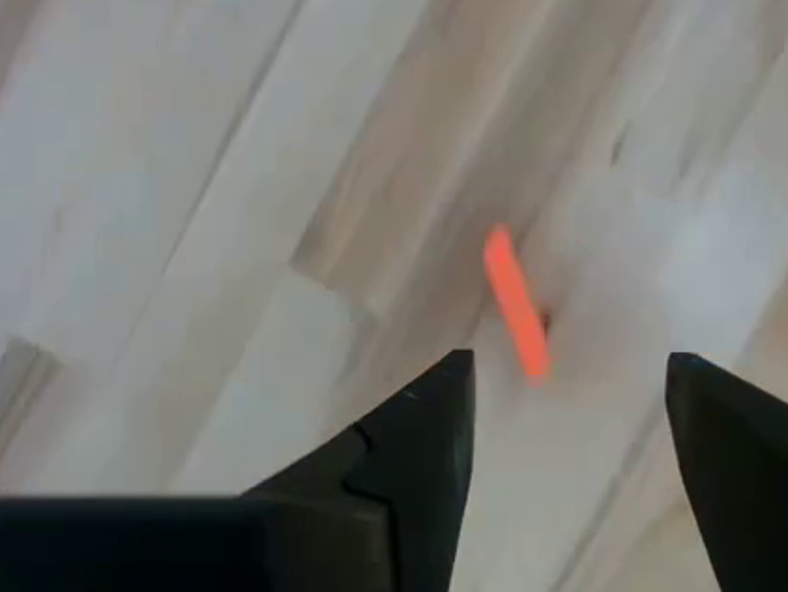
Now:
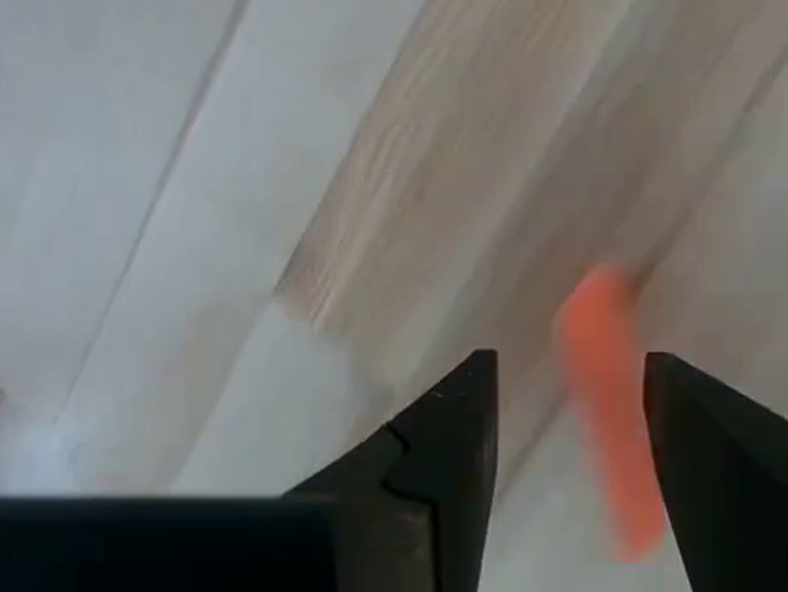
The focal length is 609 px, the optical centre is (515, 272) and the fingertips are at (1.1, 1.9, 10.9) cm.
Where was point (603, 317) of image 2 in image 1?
[502, 263]
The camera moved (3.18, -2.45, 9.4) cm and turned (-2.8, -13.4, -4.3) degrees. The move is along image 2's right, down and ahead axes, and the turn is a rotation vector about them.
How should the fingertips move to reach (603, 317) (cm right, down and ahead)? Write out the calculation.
Same point in image 1: (502, 263)
Lens distortion: small
Corrected for the turn = (502, 263) rotated by (2.8, 13.4, 4.3) degrees = (648, 237)
Parallax in y = 237 - 317 = -80 px
Pixels from centre = 237 - 272 = -35 px
Depth = (focal length · move down - pixels from centre · move ahead) / parallax = (609 · (-2.45) - (-35) · 9.4) / (-80) = (-1492.05 - (-329)) / (-80) = -1163.05 / (-80) = 14.5 cm
Right of the camera = (x - centre x) · depth / focal length = (603 - 515) · 14.5 / 609 = 2.1 cm
Down from the camera = (y - centre y) · depth / focal length = (317 - 272) · 14.5 / 609 = 1.1 cm
From the fingertips = (right, down, depth) - fingertips = (2.1, 1.1, 14.5) - (1.1, 1.9, 10.9) = (1.0, -0.8, 3.6) cm
Would the fingertips close on that exact spot? no
